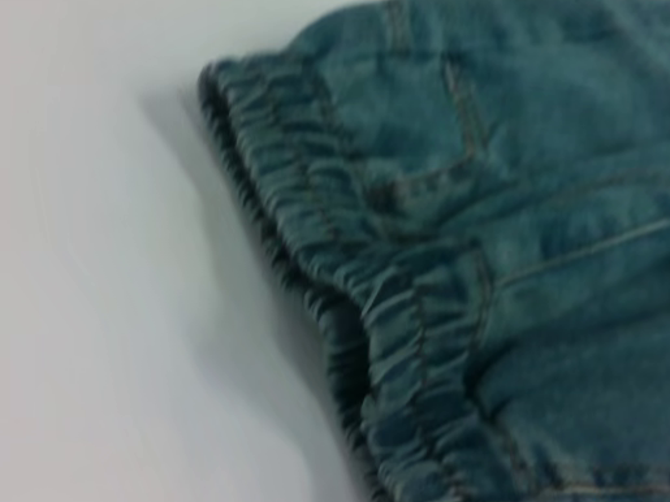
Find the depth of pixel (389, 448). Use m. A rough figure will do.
It's about 0.24 m away.

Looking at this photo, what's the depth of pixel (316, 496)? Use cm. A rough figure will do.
It's 23 cm away.

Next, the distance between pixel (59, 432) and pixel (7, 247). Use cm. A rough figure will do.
Straight line: 6 cm.

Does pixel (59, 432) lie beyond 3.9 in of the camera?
yep

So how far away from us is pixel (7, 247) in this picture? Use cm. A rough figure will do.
Its depth is about 24 cm.

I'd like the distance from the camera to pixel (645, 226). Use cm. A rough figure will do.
About 29 cm from the camera.

